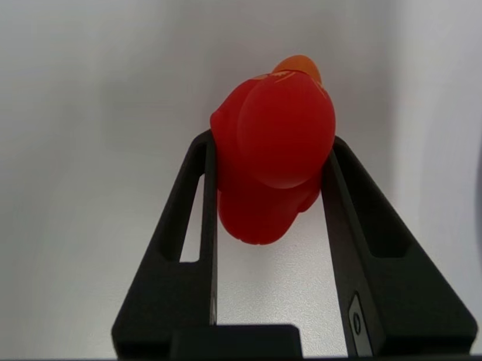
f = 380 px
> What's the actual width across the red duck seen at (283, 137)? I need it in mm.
33 millimetres
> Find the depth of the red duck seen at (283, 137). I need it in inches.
3.9 inches
